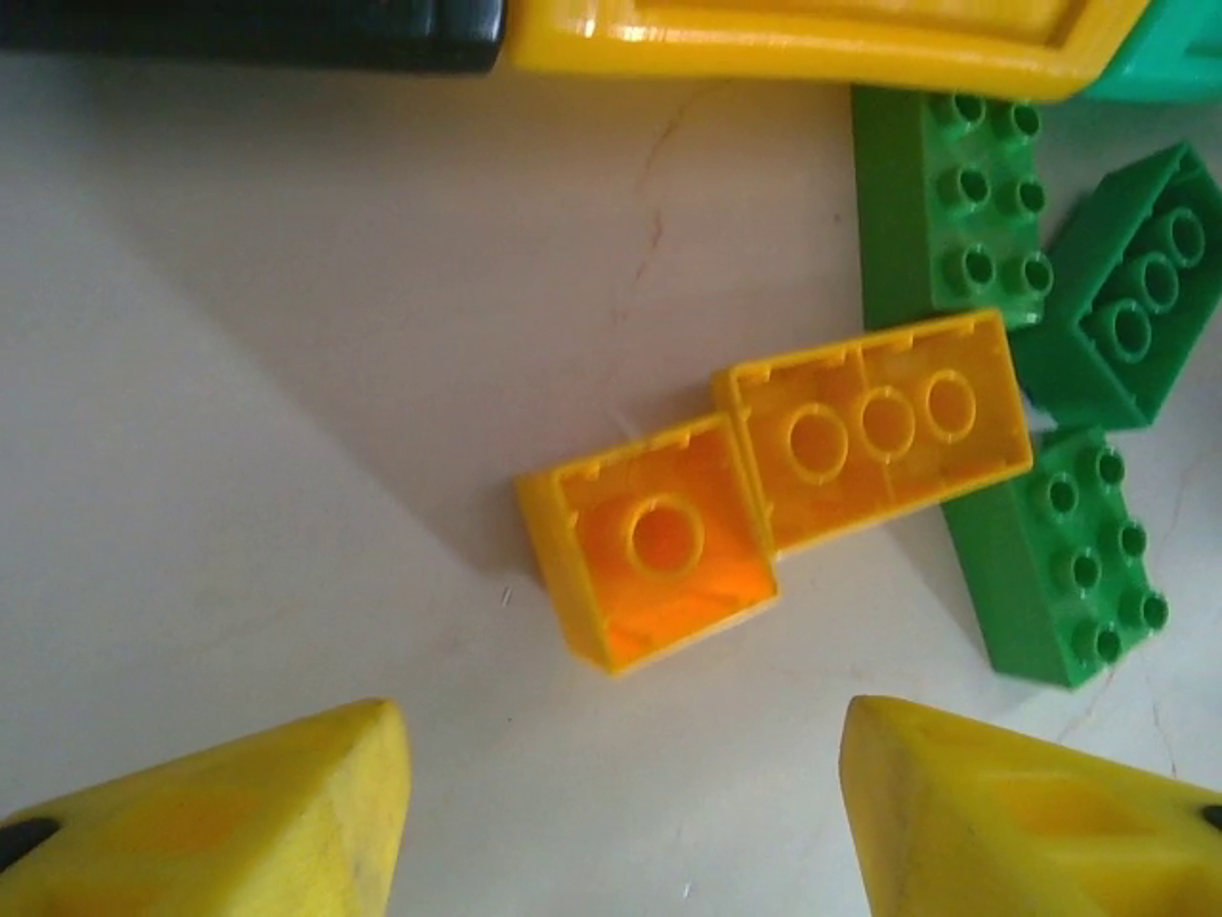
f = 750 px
To centre the studs-up green lego near column 1051, row 545 in the next shot, should the wrist yaw left or right?
Answer:
right
Sweeping your eyes across this photo in one direction, from which side, right or left, should you start so that the yellow lego near column 646, row 530 is seen before the studs-up green lego near column 1051, row 545?
Answer:
left
